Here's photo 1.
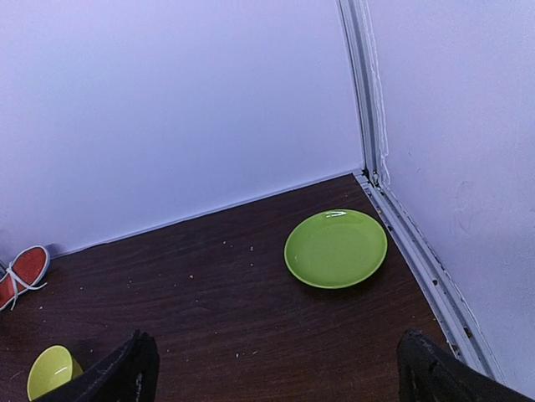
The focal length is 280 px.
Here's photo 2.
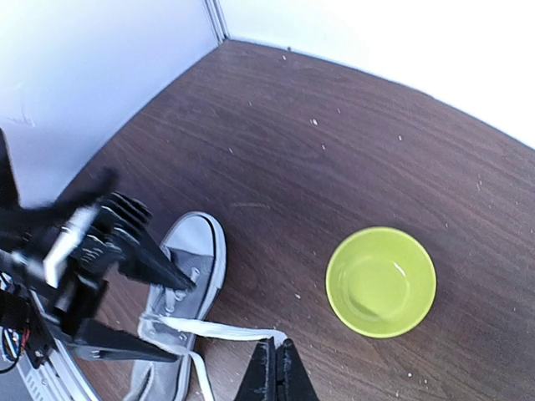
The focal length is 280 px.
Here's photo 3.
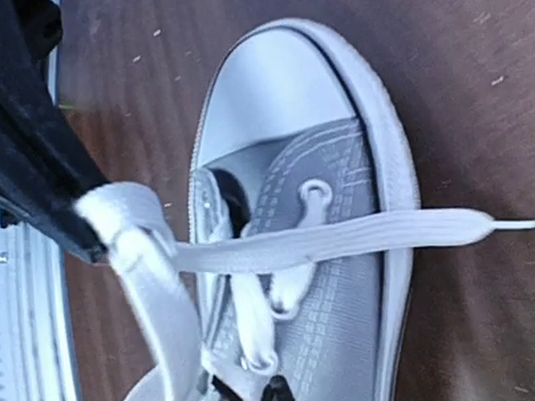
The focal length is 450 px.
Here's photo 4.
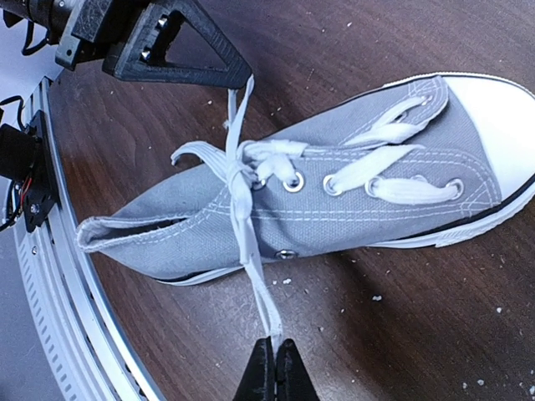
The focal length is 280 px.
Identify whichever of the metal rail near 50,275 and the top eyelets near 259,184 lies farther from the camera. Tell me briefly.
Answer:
The metal rail, by depth.
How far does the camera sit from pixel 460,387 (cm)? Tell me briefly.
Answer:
It's 10.6 cm away.
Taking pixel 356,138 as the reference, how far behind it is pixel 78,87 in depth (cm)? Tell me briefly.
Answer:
Roughly 18.6 cm.
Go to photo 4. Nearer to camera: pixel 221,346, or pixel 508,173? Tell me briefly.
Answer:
Pixel 508,173 is the nearer one.
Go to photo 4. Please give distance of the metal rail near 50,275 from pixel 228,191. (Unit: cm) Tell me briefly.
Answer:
Around 24.6 cm.
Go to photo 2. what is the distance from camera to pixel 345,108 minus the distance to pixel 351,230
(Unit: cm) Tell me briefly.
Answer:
10.7 cm behind.
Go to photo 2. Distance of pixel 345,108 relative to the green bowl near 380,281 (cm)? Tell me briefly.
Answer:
Roughly 28.9 cm.
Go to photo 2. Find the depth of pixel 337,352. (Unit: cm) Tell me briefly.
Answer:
Around 27.2 cm.
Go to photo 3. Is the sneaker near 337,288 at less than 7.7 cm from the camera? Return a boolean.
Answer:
false
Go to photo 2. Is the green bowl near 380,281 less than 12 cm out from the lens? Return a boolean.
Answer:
false
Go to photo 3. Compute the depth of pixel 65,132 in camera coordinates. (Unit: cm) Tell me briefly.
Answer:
Somewhere near 8.6 cm.
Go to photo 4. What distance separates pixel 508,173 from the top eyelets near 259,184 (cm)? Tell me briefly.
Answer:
It's about 10.9 cm.
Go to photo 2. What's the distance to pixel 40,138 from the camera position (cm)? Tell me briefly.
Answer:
42.2 cm.
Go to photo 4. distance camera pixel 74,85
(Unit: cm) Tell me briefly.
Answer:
Looks like 30.9 cm.
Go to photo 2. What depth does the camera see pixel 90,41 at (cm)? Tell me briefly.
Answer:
About 42.4 cm.
